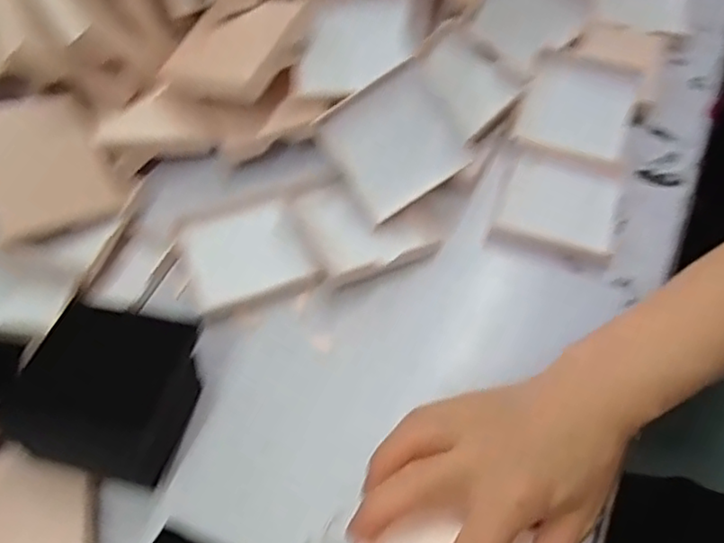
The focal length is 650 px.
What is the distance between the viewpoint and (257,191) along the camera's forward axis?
440 mm

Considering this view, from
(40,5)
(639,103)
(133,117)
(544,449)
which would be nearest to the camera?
(544,449)

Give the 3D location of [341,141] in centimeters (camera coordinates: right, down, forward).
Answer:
(-1.4, -8.5, 42.4)

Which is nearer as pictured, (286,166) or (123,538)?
(123,538)

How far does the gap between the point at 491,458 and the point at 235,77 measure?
300mm

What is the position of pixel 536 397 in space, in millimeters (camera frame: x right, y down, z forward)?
(87, 63, 325)

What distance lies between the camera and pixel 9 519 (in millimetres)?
320

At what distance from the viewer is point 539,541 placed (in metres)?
0.315

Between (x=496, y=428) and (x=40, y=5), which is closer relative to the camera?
(x=496, y=428)

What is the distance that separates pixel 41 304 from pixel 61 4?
0.591 feet

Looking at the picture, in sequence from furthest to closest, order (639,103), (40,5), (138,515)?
1. (639,103)
2. (40,5)
3. (138,515)

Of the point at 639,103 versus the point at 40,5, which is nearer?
the point at 40,5

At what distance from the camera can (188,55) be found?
1.444ft

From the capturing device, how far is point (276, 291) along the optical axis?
0.401 m

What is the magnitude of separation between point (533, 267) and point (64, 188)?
0.986 ft

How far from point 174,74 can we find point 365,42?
7.64 inches

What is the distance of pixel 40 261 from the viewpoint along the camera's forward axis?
38.2 cm

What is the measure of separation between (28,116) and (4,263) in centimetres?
9.0

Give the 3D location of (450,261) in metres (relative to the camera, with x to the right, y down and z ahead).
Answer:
(0.057, -0.007, 0.423)

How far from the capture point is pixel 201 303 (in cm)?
41.4

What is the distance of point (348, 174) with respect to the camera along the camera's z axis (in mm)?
428

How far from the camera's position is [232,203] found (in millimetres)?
440

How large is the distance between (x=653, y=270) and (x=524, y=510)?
0.656 ft
